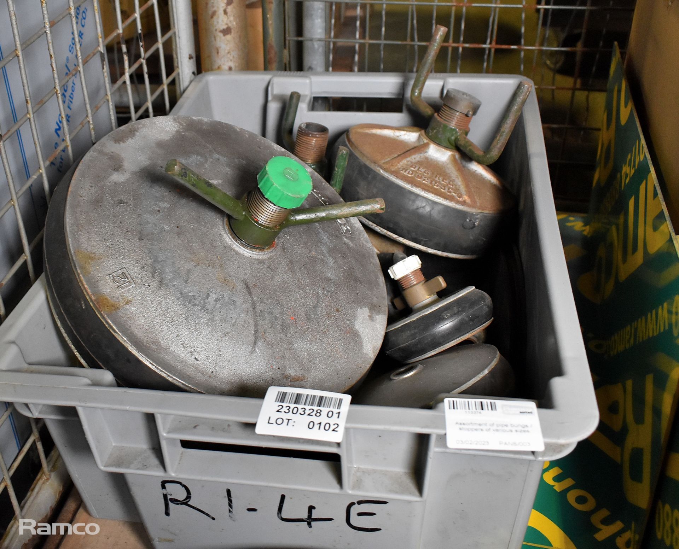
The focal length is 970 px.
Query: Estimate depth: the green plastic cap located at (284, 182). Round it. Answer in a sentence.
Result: The green plastic cap located at (284, 182) has a depth from the camera of 69 centimetres.
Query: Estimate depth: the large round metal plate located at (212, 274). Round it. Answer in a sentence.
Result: The large round metal plate located at (212, 274) has a depth from the camera of 73 centimetres.
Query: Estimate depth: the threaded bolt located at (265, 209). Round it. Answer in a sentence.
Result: The threaded bolt located at (265, 209) has a depth from the camera of 71 centimetres.
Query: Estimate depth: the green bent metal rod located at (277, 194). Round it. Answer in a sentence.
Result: The green bent metal rod located at (277, 194) has a depth from the camera of 69 centimetres.
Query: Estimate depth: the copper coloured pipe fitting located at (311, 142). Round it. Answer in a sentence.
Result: The copper coloured pipe fitting located at (311, 142) has a depth from the camera of 94 centimetres.
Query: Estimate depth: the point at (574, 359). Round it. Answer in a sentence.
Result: The point at (574, 359) has a depth from the camera of 66 centimetres.
